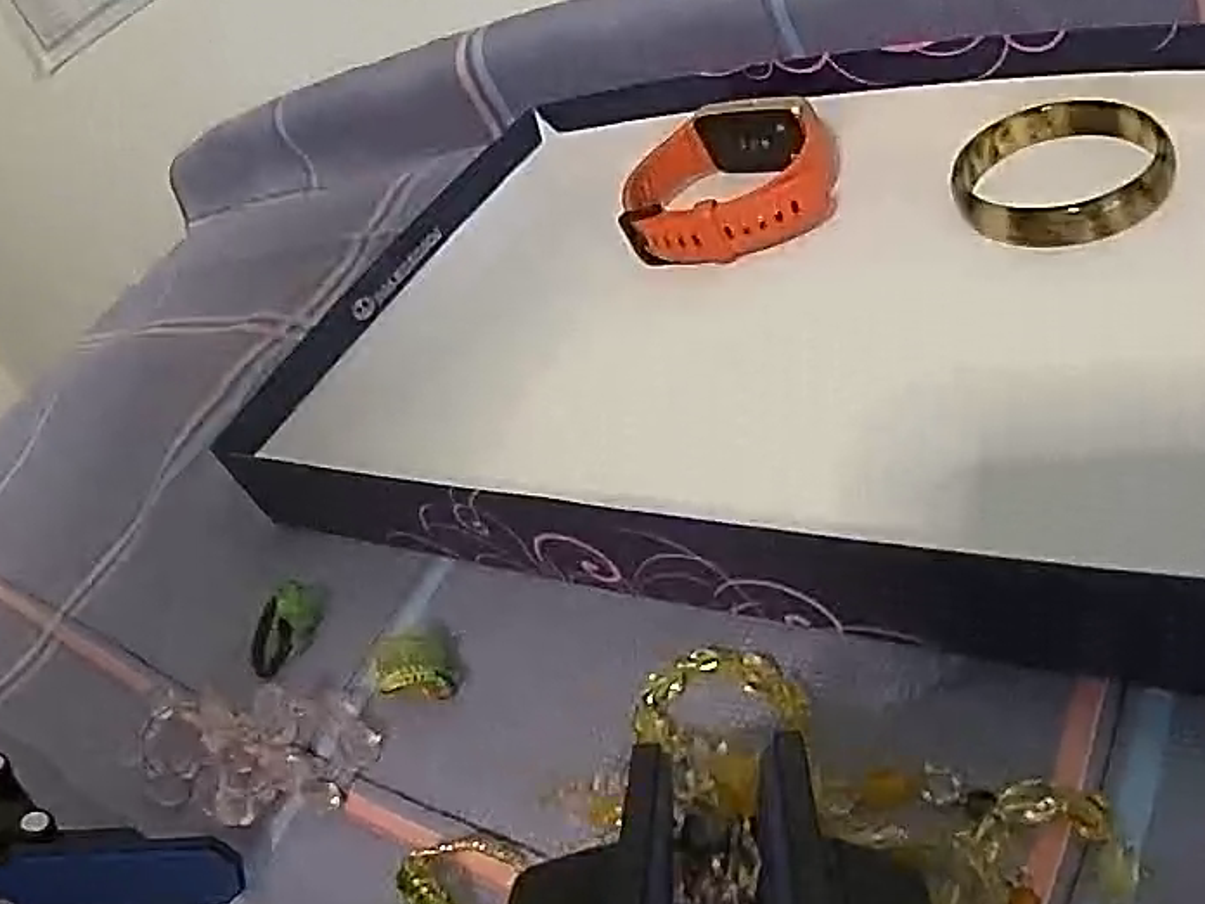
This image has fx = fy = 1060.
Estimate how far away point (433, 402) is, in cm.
32.0
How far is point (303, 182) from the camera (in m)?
0.58
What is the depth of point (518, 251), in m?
0.36
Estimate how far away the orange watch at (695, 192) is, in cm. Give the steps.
Real size: about 6.8 cm
Edges: (620, 219), (834, 144)
Size in pixels = sqrt((834 - 620)^2 + (219 - 144)^2) = 227 px
Depth = focal length * real size / size in pixels = 1060 * 6.8 / 227 = 31.8 cm
